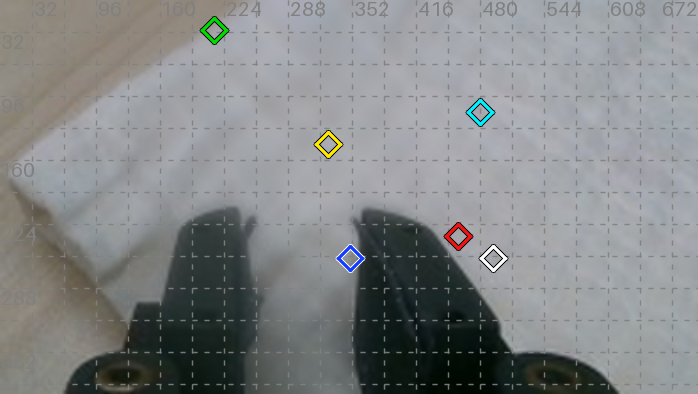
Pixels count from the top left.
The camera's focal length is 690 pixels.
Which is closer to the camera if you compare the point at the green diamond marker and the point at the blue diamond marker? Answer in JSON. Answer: {"answer": "point at the blue diamond marker"}
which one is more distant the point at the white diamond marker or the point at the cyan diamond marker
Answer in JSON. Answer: {"answer": "point at the cyan diamond marker"}
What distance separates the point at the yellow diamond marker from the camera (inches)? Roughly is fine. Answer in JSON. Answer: {"answer_in": 5}
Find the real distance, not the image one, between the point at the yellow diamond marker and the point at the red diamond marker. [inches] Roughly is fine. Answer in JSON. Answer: {"answer_in": 1}
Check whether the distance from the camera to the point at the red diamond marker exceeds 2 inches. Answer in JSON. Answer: {"answer": true}
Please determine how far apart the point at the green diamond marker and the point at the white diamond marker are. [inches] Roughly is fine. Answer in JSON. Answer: {"answer_in": 3}
